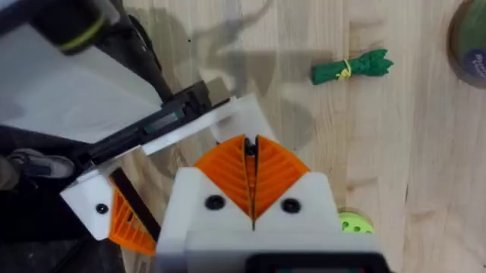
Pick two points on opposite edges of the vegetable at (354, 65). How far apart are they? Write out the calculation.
Actual span ≈ 9.8 cm
Endpoints: (311, 71), (391, 61)
Span in pixels = sqrt((391 - 311)^2 + (71 - 61)^2) = 81 px
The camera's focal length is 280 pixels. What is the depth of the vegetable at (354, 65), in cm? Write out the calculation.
Distance = focal length * actual span / span in pixels = 280 * 9.8 / 81 = 33.9 cm
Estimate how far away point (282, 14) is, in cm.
35.6
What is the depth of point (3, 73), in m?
0.107
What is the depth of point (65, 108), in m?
0.142
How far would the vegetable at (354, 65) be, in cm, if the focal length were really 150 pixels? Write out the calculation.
Distance = focal length * actual span / span in pixels = 150 * 9.8 / 81 = 18.1 cm
